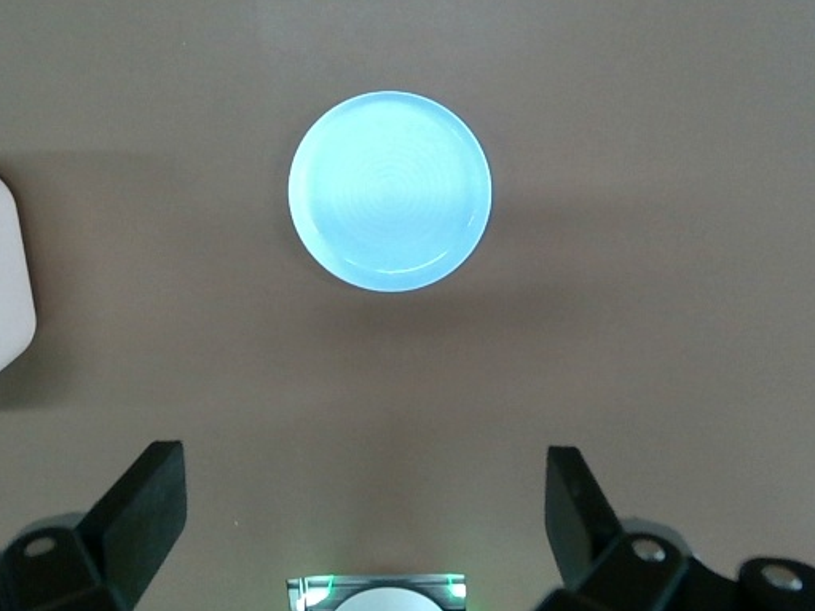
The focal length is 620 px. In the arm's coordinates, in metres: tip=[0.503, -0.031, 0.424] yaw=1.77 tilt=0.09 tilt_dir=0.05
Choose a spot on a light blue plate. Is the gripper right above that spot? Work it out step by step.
Light blue plate: at (389, 190)
Where the gripper would land: (402, 206)
Error right in the image ≈ -0.011 m
Error up in the image ≈ 0.016 m
Image right, in the arm's axes = (cos(yaw), sin(yaw)) = (cos(1.77), sin(1.77)) = (-0.198, 0.980)
Image up, in the arm's axes = (-sin(yaw), cos(yaw)) = (-0.980, -0.198)
Move = error right × image right + error up × image up = -0.011 × (-0.198, 0.980) + 0.016 × (-0.980, -0.198) = (-0.014, -0.014) m
Target = tip + move = (0.503, -0.031) + (-0.014, -0.014) = (0.489, -0.045) m
Distance to move = √((-0.014)² + (-0.014)²) = 0.01980 m
Lined up (within 0.02 m)? 0.01980 < 0.02, so yes
